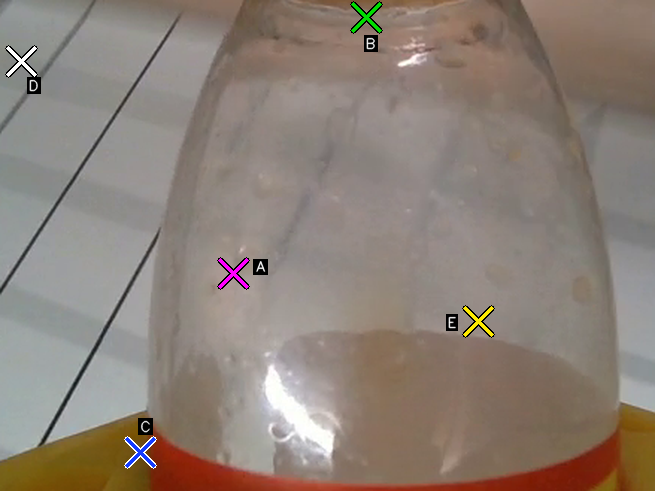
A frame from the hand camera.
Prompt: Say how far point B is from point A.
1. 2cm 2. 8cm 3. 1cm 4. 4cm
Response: 4

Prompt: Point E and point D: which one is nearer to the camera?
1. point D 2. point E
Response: 2

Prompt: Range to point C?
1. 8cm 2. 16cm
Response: 1

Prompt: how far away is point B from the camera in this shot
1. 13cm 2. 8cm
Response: 2

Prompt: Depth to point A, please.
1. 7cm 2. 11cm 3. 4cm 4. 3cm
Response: 1

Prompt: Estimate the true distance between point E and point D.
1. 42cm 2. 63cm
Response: 2

